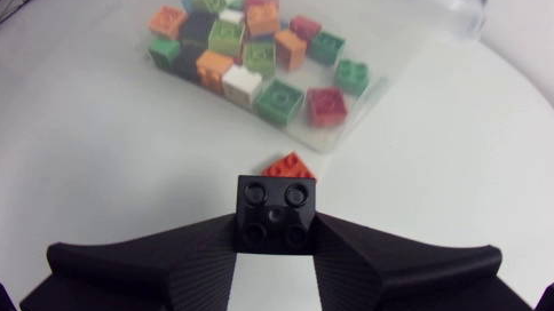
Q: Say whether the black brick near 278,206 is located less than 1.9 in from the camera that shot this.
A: No
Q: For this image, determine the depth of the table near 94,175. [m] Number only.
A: 0.205
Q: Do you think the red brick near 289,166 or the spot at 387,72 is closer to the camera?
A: spot at 387,72
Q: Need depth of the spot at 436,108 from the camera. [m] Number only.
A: 0.271
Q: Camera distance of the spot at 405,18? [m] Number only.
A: 0.075
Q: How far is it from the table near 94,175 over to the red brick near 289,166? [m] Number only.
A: 0.184
